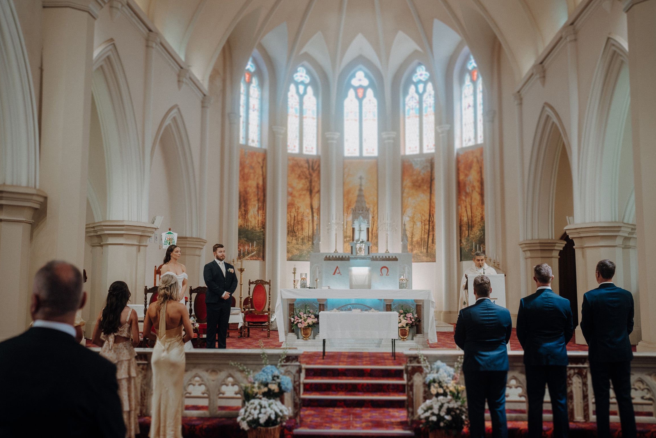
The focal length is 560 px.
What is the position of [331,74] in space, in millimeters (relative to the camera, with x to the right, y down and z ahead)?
(122, -4581, 17706)

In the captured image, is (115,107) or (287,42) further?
(287,42)

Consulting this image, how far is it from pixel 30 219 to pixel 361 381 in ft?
14.9

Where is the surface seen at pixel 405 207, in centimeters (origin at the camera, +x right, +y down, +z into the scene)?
(237, -34, 1722)

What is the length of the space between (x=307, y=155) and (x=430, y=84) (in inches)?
175

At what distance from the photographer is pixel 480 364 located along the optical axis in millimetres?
4395

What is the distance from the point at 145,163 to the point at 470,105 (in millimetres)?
9954

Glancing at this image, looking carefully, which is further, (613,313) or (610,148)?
(610,148)

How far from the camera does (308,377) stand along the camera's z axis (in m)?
7.25

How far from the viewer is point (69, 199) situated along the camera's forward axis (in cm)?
711

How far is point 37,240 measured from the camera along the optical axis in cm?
699

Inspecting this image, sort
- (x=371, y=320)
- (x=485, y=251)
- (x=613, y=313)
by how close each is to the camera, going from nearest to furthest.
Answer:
(x=613, y=313)
(x=371, y=320)
(x=485, y=251)

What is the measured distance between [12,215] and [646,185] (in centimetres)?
782

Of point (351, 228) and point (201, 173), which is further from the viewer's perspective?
point (351, 228)

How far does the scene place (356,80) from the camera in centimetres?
1823

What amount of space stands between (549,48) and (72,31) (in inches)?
345

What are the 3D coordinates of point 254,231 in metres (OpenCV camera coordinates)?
(-2.16, 0.37, 16.27)

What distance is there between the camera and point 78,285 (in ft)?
6.51

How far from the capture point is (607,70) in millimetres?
9080

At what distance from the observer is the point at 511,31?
12846 millimetres

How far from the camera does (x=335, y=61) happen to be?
1745 cm

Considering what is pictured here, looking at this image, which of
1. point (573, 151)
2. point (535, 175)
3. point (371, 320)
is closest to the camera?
point (371, 320)

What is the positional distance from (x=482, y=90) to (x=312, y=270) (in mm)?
7171
